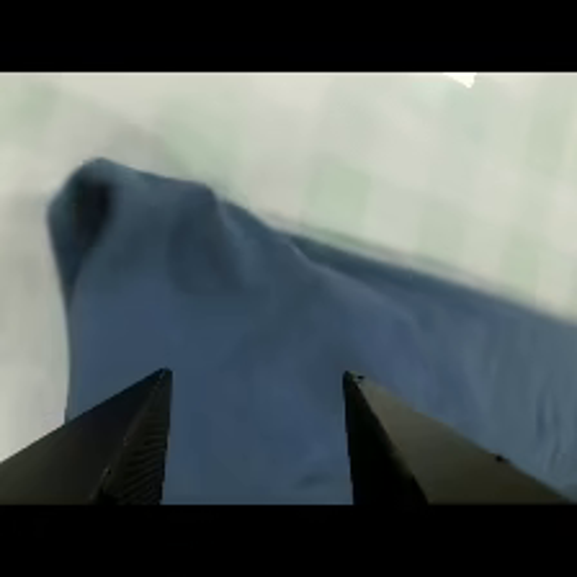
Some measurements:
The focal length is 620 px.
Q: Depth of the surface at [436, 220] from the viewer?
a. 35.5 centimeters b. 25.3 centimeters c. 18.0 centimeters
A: a.
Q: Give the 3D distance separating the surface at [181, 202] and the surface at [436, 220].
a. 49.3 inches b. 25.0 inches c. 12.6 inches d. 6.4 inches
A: d.
